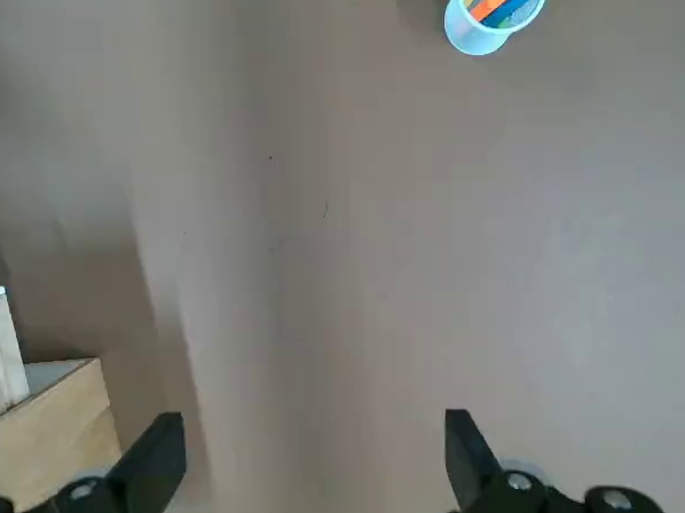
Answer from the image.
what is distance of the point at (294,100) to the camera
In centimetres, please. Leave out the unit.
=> 55.8
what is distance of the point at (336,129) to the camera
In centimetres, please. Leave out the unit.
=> 56.2
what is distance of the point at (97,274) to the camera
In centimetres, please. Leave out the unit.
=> 61.5
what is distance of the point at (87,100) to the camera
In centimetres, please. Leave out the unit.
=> 57.4
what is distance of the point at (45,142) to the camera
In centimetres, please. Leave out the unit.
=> 58.7
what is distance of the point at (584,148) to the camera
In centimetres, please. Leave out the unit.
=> 54.7
